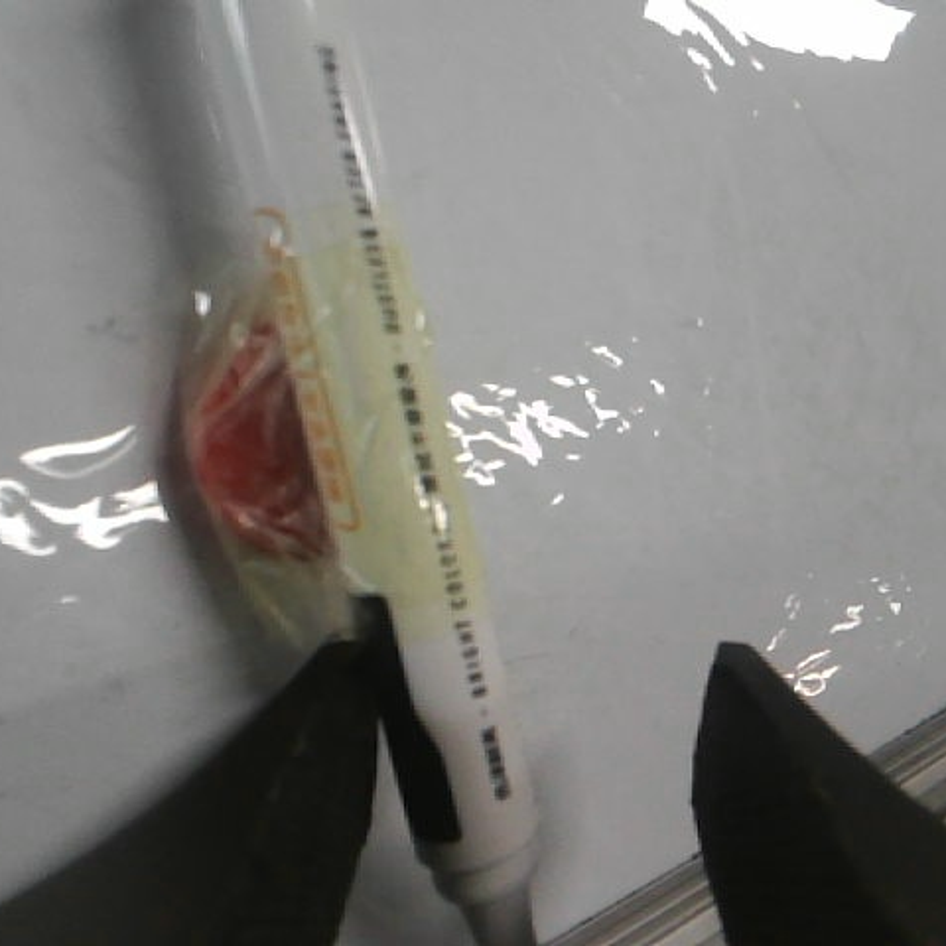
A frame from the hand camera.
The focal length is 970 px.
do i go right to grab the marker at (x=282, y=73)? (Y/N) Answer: N
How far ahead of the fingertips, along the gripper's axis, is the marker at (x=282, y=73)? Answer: 0.9 centimeters
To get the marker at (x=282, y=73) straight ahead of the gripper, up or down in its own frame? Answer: up
